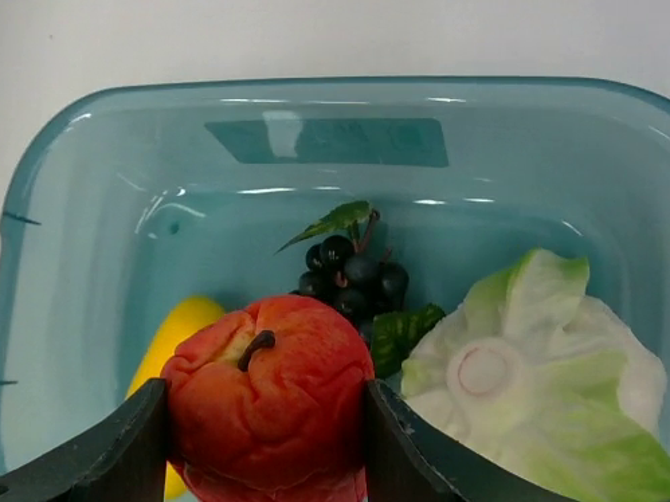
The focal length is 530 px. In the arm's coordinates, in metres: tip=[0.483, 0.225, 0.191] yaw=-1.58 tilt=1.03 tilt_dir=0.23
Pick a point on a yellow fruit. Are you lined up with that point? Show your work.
Yellow fruit: pixel (195, 313)
Going straight down, the gripper lands at: (270, 389)
Gap right in the picture ≈ -0.100 m
Gap up in the picture ≈ 0.041 m
Picture right, in the arm's axes = (cos(yaw), sin(yaw)) = (cos(-1.58), sin(-1.58)) = (-0.009, -1.000)
Picture up, in the arm's axes = (-sin(yaw), cos(yaw)) = (1.000, -0.009)
Move = gap right · picture right + gap up · picture up = -0.100 · (-0.009, -1.000) + 0.041 · (1.000, -0.009) = (0.042, 0.100) m
Target = tip + move = (0.483, 0.225) + (0.042, 0.100) = (0.525, 0.325) m
Distance to move = √(0.042² + 0.100²) = 0.108 m
Lined up (within 0.02 m)? 0.108 ≥ 0.02, so no
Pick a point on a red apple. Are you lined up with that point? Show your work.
Red apple: pixel (266, 384)
Going straight down, the gripper lands at: (270, 389)
Gap right in the picture ≈ 0.007 m
Gap up in the picture ≈ 0.002 m
Picture right, in the arm's axes = (cos(yaw), sin(yaw)) = (cos(-1.58), sin(-1.58)) = (-0.009, -1.000)
Picture up, in the arm's axes = (-sin(yaw), cos(yaw)) = (1.000, -0.009)
Move = gap right · picture right + gap up · picture up = 0.007 · (-0.009, -1.000) + 0.002 · (1.000, -0.009) = (0.002, -0.007) m
Target = tip + move = (0.483, 0.225) + (0.002, -0.007) = (0.485, 0.218) m
Distance to move = √(0.002² + (-0.007)²) = 0.007 m
Lined up (within 0.02 m)? 0.007 < 0.02, so yes
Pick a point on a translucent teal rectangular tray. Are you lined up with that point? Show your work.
Translucent teal rectangular tray: pixel (153, 196)
Going straight down, the gripper lands at: (270, 389)
Gap right in the picture ≈ -0.144 m
Gap up in the picture ≈ 0.123 m
Picture right, in the arm's axes = (cos(yaw), sin(yaw)) = (cos(-1.58), sin(-1.58)) = (-0.009, -1.000)
Picture up, in the arm's axes = (-sin(yaw), cos(yaw)) = (1.000, -0.009)
Move = gap right · picture right + gap up · picture up = -0.144 · (-0.009, -1.000) + 0.123 · (1.000, -0.009) = (0.124, 0.143) m
Target = tip + move = (0.483, 0.225) + (0.124, 0.143) = (0.607, 0.368) m
Distance to move = √(0.124² + 0.143²) = 0.189 m
Lined up (within 0.02 m)? 0.189 ≥ 0.02, so no
